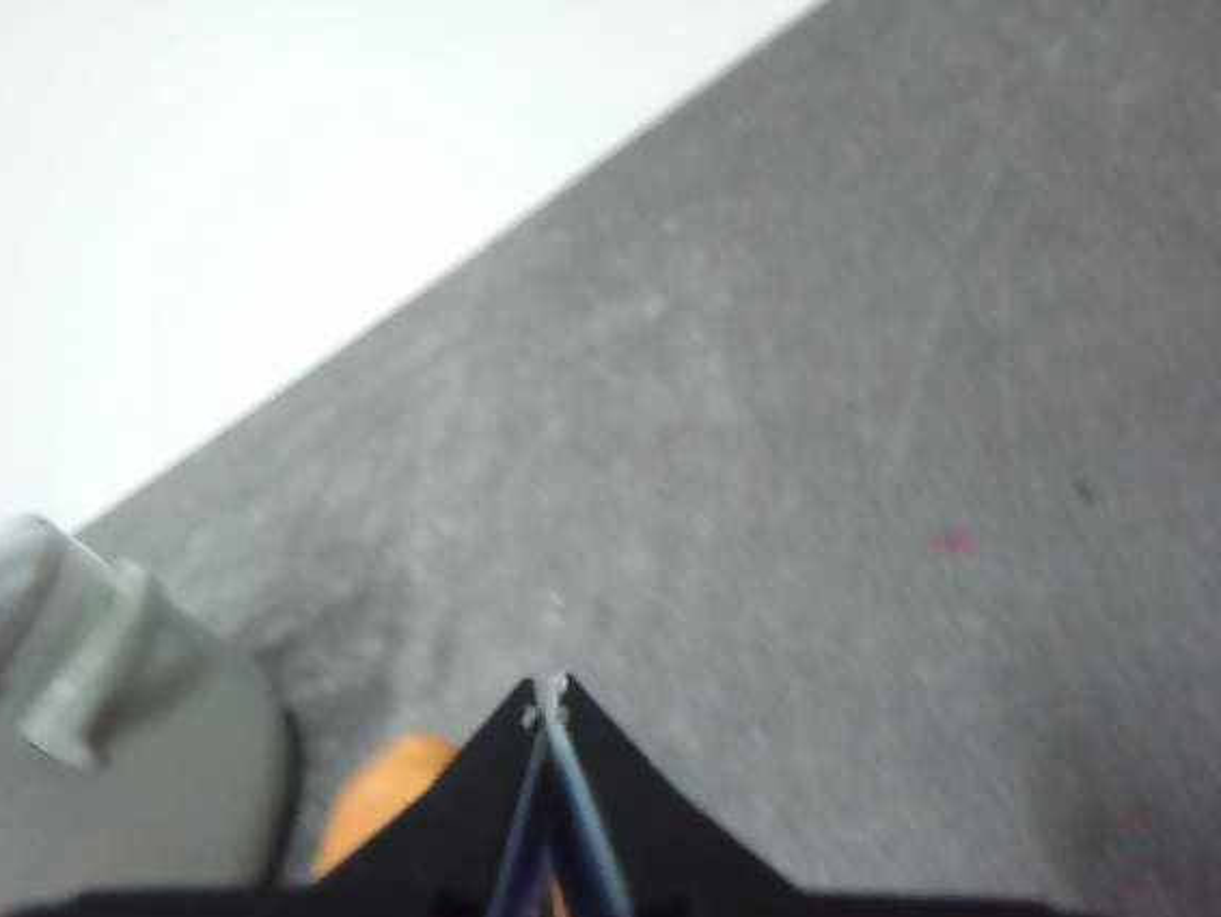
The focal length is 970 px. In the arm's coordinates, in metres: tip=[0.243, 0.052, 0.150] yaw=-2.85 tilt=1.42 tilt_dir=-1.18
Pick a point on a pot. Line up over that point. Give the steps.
Pot: pixel (80, 756)
Where the gripper would land: below the picture
Offset right in the picture ≈ -0.203 m
Offset up in the picture ≈ 0.129 m
Picture right, in the arm's axes = (cos(yaw), sin(yaw)) = (cos(-2.85), sin(-2.85)) = (-0.958, -0.287)
Picture up, in the arm's axes = (-sin(yaw), cos(yaw)) = (0.287, -0.958)
Move = offset right · picture right + offset up · picture up = -0.203 · (-0.958, -0.287) + 0.129 · (0.287, -0.958) = (0.231, -0.065) m
Target = tip + move = (0.243, 0.052) + (0.231, -0.065) = (0.474, -0.013) m
Distance to move = √(0.231² + (-0.065)²) = 0.240 m
Lined up to begin with (within 0.02 m)? 0.240 ≥ 0.02, so no
